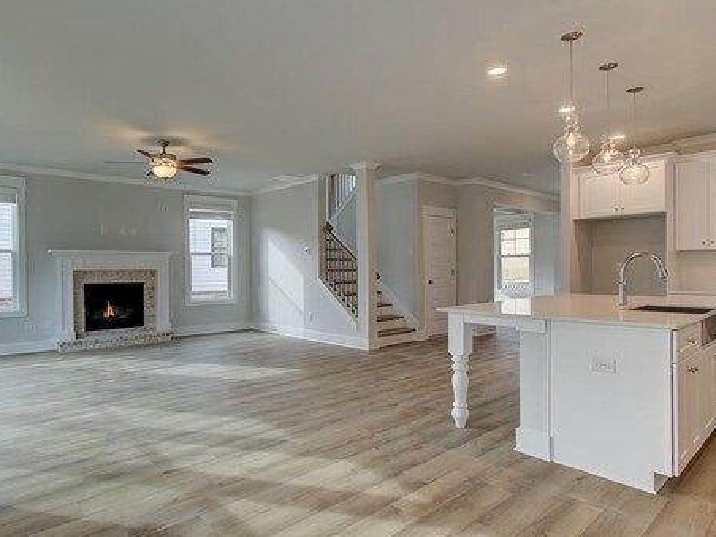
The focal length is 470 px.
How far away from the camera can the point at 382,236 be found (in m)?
8.31

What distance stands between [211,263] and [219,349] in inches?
89.8

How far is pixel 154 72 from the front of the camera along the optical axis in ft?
11.3

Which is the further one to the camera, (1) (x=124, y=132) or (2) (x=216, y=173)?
(2) (x=216, y=173)

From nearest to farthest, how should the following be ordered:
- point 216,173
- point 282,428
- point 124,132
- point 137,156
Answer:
1. point 282,428
2. point 124,132
3. point 137,156
4. point 216,173

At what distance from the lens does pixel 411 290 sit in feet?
25.4

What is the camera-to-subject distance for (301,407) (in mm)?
3972

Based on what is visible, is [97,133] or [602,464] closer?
[602,464]

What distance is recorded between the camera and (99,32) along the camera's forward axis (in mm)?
2831

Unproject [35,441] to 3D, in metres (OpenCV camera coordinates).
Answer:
(-2.27, 1.21, 3.10)

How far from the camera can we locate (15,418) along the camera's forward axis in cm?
355

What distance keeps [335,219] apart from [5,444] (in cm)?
716

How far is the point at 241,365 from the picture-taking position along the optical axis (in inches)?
224

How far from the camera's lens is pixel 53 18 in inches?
104

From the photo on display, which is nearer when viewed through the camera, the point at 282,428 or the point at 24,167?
the point at 282,428

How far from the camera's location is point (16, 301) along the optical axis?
6303mm

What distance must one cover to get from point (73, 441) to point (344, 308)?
453cm

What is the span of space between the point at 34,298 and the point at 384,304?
211 inches

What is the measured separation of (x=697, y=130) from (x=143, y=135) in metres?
6.14

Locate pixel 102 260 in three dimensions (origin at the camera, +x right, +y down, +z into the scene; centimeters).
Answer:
(-395, -12, 689)

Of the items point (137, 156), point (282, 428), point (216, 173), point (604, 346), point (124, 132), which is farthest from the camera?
point (216, 173)

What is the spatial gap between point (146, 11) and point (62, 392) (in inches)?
143

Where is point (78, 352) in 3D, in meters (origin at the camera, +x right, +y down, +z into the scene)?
(-4.06, 1.22, 6.44)
